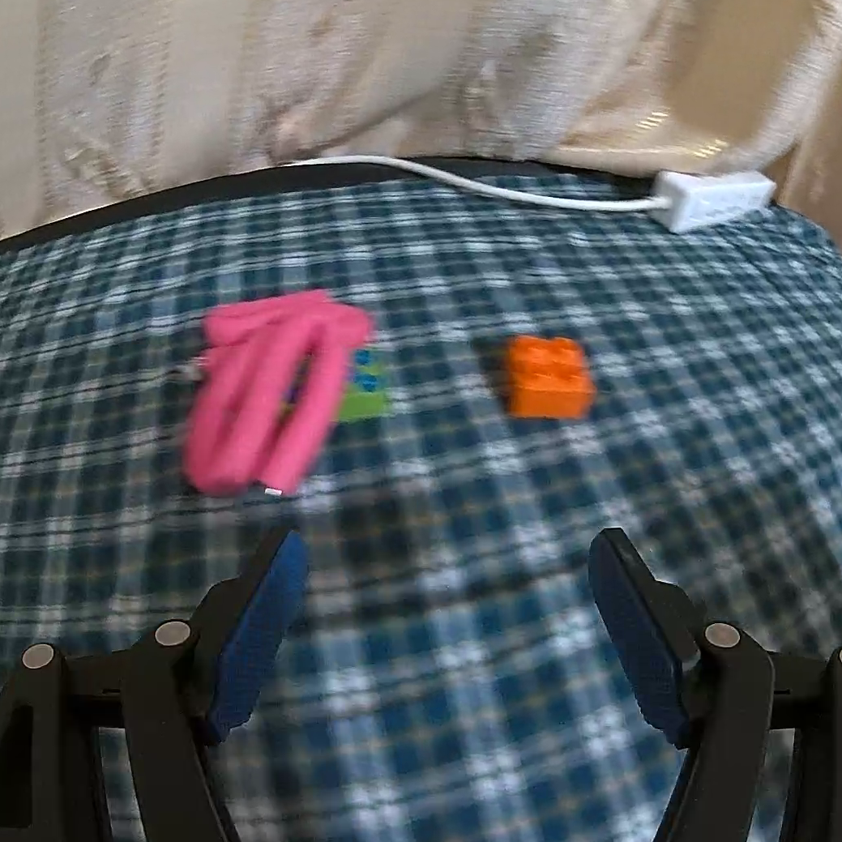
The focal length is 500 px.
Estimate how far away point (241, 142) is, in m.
0.33
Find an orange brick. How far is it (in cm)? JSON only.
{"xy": [548, 376], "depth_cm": 20.9}
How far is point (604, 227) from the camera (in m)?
0.34
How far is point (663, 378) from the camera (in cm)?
24.3
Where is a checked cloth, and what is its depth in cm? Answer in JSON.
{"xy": [444, 738], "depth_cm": 12.9}
